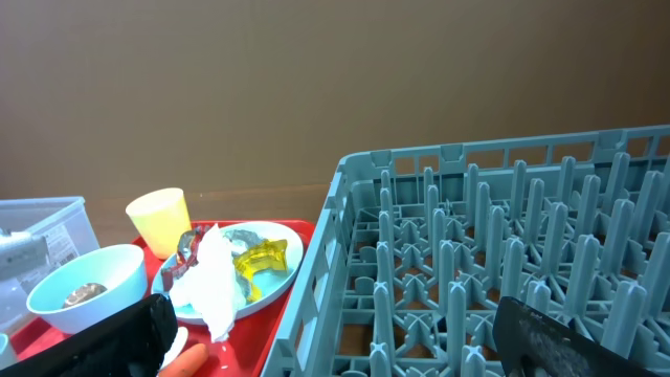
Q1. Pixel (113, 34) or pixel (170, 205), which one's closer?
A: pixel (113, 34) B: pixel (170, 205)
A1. B

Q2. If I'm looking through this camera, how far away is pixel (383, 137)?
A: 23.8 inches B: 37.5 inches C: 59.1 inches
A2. A

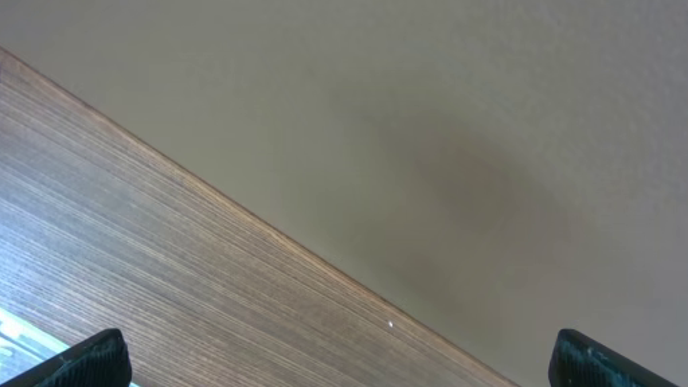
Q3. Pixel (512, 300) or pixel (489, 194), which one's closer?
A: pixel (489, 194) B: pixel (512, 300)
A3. A

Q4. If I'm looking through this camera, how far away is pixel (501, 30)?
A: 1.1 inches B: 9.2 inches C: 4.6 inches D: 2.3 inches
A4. B

